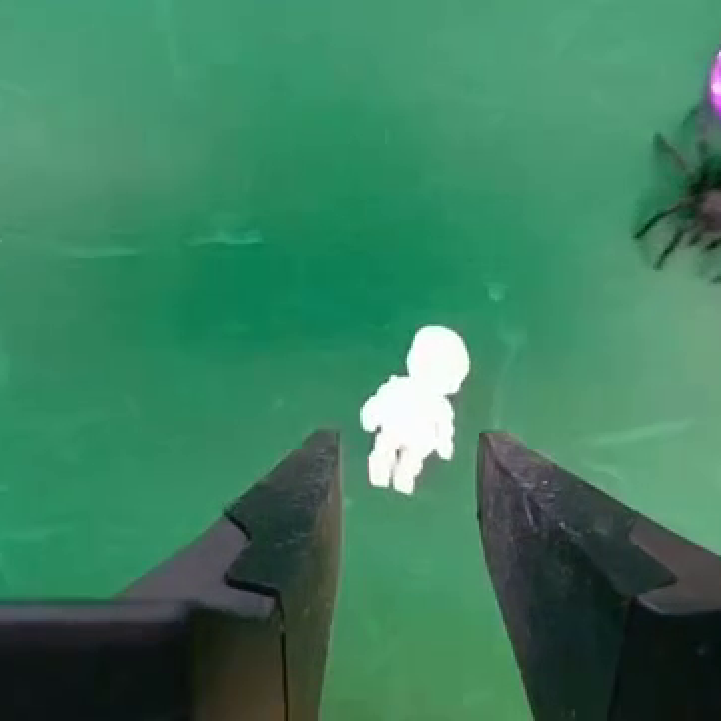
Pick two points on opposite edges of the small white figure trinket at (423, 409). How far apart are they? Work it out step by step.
Actual size ≈ 2.1 cm
Opposite edges: (366, 398), (456, 416)
Size in pixels = √((456 - 366)² + (416 - 398)²) = 92 px
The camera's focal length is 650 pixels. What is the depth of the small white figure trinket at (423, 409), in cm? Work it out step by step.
Distance from the camera = focal length × actual size / size in pixels = 650 × 2.1 / 92 = 14.8 cm
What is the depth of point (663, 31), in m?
0.12
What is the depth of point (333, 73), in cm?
12.4
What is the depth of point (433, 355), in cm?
14.1
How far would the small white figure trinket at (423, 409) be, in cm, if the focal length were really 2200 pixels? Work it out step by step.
Distance from the camera = focal length × actual size / size in pixels = 2200 × 2.1 / 92 = 50.2 cm
